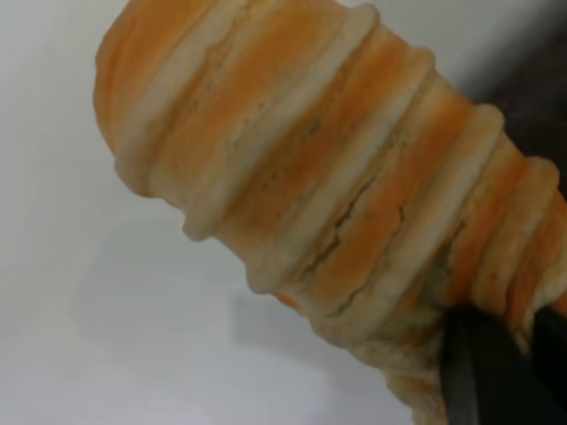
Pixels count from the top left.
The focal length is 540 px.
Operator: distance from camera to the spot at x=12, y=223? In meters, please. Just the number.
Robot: 0.296
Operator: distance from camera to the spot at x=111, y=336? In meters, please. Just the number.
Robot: 0.291
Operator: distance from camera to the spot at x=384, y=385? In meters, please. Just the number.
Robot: 0.275
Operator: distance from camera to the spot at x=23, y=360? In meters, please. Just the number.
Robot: 0.297
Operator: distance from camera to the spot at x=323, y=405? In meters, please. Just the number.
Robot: 0.279
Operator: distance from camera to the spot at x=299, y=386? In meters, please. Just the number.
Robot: 0.280
